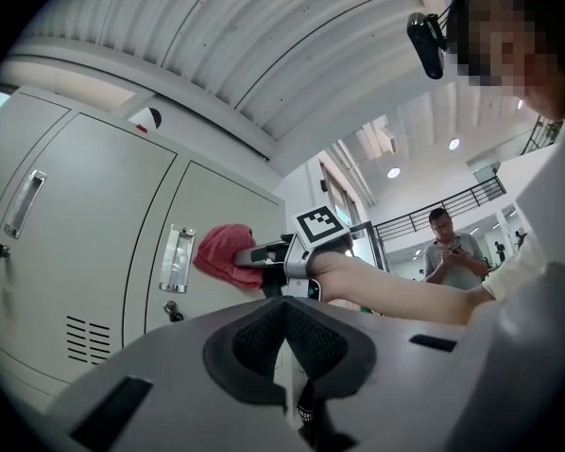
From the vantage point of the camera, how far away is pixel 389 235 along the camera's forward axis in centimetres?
449.2

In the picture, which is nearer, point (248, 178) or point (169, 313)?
point (169, 313)

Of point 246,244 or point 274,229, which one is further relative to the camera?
point 274,229

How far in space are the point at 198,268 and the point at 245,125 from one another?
49.39 inches

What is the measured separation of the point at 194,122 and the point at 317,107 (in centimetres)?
100.3

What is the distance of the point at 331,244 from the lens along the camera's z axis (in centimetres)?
19.7

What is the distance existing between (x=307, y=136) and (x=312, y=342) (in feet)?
4.183

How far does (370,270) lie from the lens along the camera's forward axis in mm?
176

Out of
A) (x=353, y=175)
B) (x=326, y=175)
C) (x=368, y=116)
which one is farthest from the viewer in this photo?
(x=353, y=175)

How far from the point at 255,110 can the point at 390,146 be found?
4344 millimetres

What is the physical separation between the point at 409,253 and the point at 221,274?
6133mm

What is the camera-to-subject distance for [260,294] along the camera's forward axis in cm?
28.3

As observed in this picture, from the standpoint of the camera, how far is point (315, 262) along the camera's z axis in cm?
18.9

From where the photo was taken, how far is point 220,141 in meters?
0.952

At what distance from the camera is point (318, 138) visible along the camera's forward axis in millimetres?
1055

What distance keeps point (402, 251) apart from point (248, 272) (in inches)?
232.65

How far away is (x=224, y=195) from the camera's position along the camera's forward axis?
0.984ft

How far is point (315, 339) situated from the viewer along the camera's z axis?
0.071 m

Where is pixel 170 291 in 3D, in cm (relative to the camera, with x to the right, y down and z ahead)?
(-16.8, 9.8, 16.9)

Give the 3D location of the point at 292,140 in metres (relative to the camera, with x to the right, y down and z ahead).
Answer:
(0.088, -0.750, 1.139)

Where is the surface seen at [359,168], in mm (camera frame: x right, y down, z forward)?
(2643, -1973, 4377)

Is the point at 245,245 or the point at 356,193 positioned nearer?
the point at 245,245

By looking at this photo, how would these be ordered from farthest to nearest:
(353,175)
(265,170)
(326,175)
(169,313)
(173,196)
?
(353,175) → (326,175) → (265,170) → (173,196) → (169,313)
